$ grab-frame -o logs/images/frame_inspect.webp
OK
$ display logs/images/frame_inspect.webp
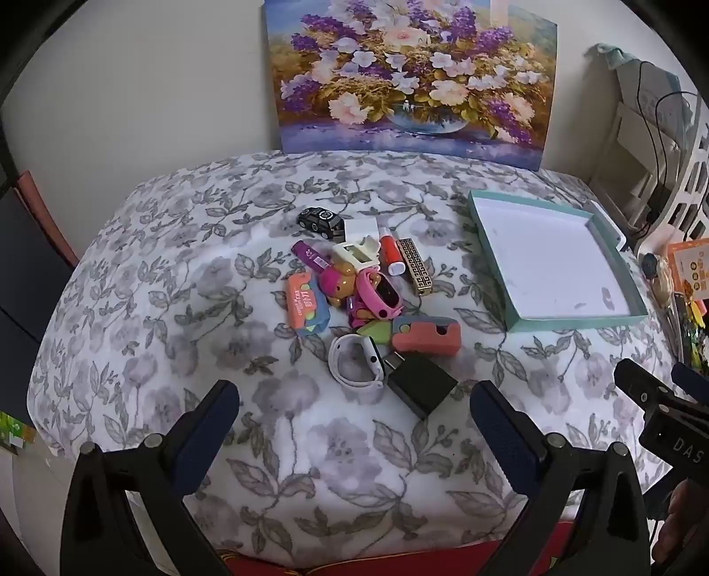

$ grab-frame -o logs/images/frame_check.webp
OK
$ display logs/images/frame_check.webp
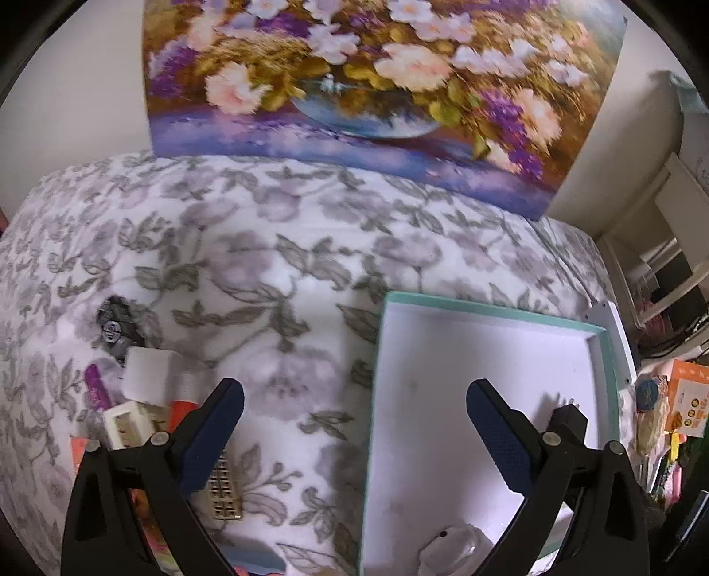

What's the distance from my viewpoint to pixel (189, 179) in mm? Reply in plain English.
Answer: Pixel (189, 179) sits about 269 mm away.
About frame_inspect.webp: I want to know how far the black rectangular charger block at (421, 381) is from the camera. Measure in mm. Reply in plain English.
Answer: Somewhere near 225 mm.
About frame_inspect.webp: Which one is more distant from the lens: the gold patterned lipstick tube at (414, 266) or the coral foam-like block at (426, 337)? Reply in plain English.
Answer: Looks like the gold patterned lipstick tube.
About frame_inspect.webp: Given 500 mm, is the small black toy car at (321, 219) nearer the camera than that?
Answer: yes
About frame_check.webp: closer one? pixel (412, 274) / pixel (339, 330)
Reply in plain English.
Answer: pixel (339, 330)
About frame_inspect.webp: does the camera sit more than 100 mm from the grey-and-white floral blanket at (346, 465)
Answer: yes
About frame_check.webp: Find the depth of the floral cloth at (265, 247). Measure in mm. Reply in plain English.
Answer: Estimated at 236 mm.
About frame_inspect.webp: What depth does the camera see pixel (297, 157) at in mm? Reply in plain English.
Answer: Roughly 511 mm from the viewpoint.
